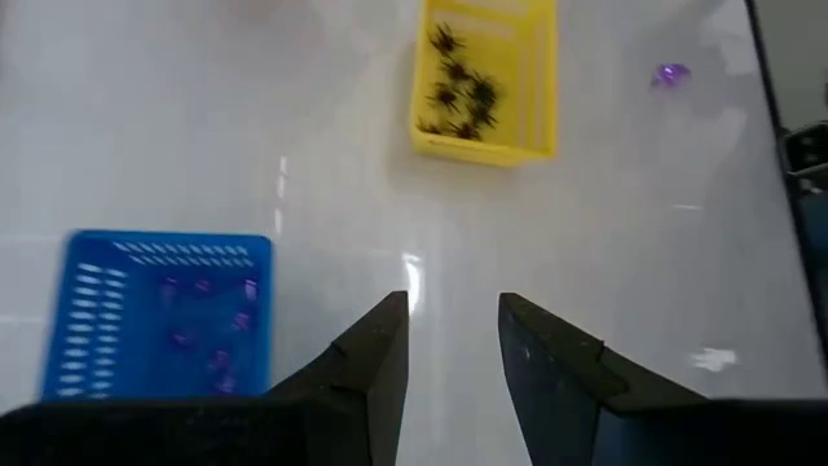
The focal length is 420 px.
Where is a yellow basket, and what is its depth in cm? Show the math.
Pixel: (505, 27)
Edge pixels: (414, 82), (555, 82)
Size in pixels = 555 − 414 = 141 px
True size ≈ 11.7 cm
Distance = focal length × true size ÷ size in pixels = 420 × 11.7 ÷ 141 = 34.9 cm
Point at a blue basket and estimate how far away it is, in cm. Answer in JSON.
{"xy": [162, 332], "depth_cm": 28.5}
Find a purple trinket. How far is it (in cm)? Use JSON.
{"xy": [670, 75], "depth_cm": 42.6}
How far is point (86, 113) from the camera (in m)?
0.305
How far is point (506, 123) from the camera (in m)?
0.372
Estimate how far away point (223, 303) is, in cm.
29.7
